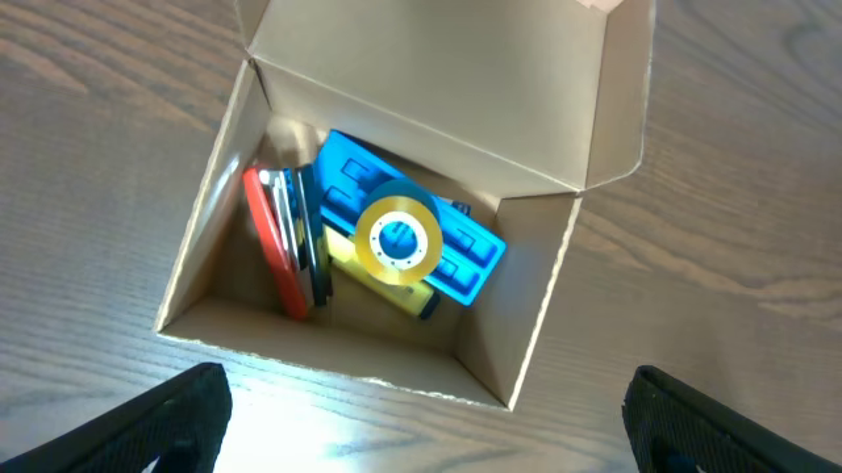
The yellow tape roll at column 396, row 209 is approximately 5.4 cm in width.
